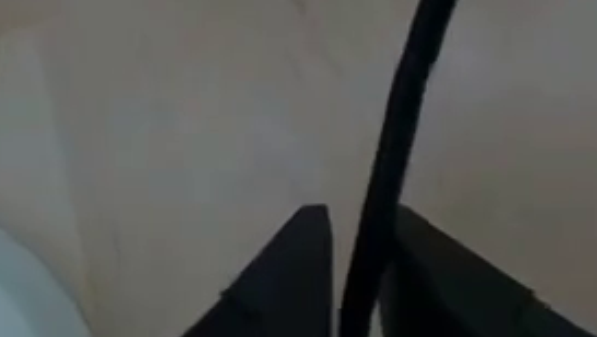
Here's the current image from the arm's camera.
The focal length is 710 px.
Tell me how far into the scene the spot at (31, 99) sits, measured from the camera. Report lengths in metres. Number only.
0.155
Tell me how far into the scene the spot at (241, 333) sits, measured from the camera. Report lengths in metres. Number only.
0.066
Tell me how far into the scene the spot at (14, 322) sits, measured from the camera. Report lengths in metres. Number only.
0.136
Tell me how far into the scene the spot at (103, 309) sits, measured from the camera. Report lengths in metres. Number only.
0.147
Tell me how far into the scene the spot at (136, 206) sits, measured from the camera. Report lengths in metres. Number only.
0.146
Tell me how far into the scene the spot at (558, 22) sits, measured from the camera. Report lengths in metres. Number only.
0.126
